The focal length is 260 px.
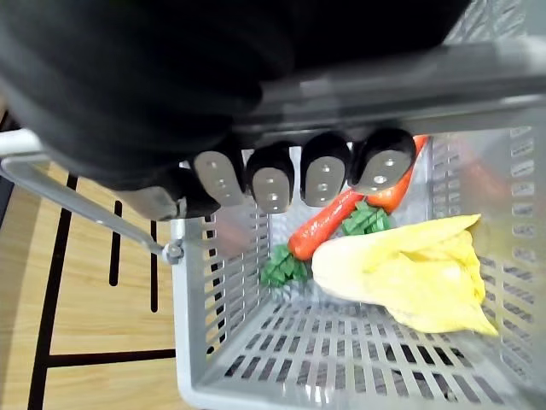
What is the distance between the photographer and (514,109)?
0.061 metres

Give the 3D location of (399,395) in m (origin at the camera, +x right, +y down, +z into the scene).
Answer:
(0.097, 0.131, 0.188)

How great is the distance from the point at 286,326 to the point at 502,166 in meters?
0.232

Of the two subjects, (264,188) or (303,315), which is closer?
(264,188)

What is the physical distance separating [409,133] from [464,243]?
22.3cm

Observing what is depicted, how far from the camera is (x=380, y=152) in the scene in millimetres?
71

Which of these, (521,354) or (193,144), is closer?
(193,144)

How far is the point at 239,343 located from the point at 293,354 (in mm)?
54

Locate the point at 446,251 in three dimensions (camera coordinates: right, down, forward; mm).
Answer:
(169, 35, 243)

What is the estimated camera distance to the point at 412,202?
311mm

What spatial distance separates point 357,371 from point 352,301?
9.7 centimetres

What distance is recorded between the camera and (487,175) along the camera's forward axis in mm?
195

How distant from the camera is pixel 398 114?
0.213 ft

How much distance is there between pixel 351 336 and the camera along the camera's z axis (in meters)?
0.249

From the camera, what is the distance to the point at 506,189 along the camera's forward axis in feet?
0.581

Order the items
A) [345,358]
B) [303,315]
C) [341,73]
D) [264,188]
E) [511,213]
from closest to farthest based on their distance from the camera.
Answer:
1. [341,73]
2. [264,188]
3. [511,213]
4. [345,358]
5. [303,315]

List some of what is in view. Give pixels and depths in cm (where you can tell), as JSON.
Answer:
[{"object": "yellow cabbage", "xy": [409, 272], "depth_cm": 25.2}, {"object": "wire basket", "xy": [257, 368]}]

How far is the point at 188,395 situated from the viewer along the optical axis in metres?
0.201
